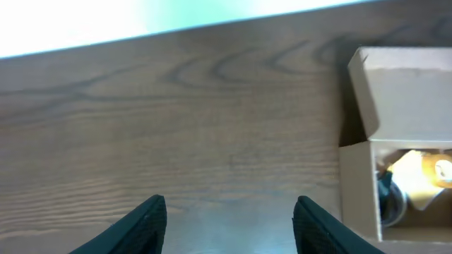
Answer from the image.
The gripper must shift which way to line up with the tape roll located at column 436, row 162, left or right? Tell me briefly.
The tape roll located at column 436, row 162? right.
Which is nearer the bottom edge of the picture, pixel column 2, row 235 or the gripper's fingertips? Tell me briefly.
Pixel column 2, row 235 is nearer the bottom of the picture than the gripper's fingertips.
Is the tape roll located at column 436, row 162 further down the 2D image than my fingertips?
No.
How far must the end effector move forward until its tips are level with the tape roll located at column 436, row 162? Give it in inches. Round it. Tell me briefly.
9 inches forward.
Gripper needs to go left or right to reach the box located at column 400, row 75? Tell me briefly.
I'm going with right.
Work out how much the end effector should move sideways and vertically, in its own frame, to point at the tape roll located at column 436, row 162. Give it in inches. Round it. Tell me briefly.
The gripper should go 14 inches right and 6 inches down.
